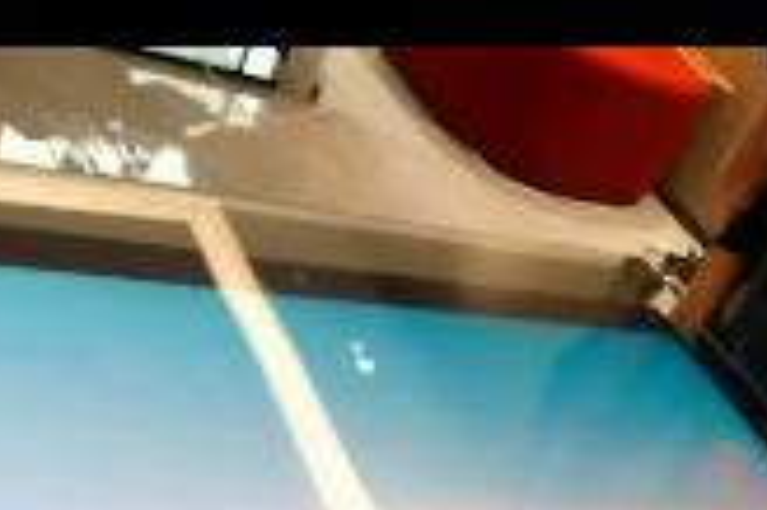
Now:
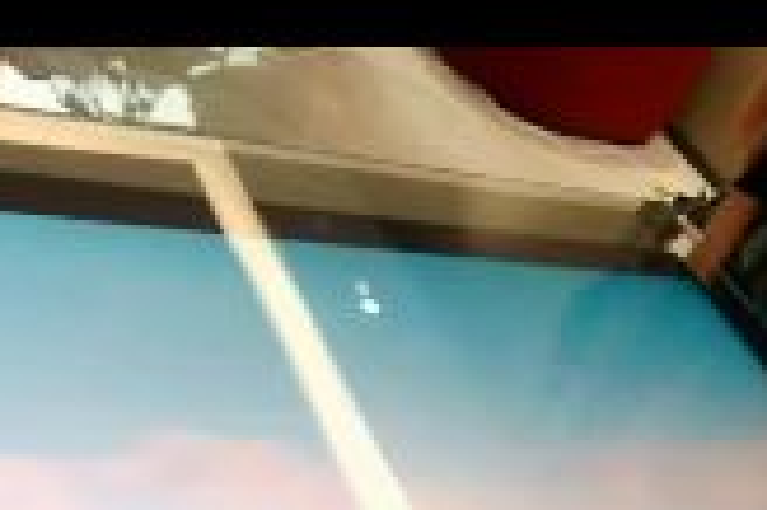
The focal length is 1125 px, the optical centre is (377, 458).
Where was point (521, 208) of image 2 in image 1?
[510, 265]
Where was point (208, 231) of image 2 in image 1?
[203, 286]
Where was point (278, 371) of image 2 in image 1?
[272, 427]
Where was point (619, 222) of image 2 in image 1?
[602, 277]
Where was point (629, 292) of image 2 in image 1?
[615, 348]
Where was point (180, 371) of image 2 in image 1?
[175, 426]
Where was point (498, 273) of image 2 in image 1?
[487, 329]
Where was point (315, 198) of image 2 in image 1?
[308, 255]
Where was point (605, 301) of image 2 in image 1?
[593, 358]
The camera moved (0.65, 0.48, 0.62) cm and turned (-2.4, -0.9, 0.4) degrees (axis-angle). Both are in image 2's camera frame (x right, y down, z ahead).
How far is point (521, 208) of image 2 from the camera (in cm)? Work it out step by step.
Same point in image 1: (510, 265)
Lens distortion: small
Without the rotation = (510, 265) rotated by (2.4, 0.9, -0.4) degrees = (528, 215)
Shift in x = 528 - 521 = 7 px, too small to triangulate
Depth ≈ 96.3 cm
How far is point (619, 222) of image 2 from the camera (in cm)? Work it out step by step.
Same point in image 1: (602, 277)
Lens distortion: small
Without the rotation = (602, 277) rotated by (2.4, 0.9, -0.4) degrees = (621, 226)
Shift in y = 226 - 222 = 4 px, too small to triangulate
Depth ≈ 101.4 cm
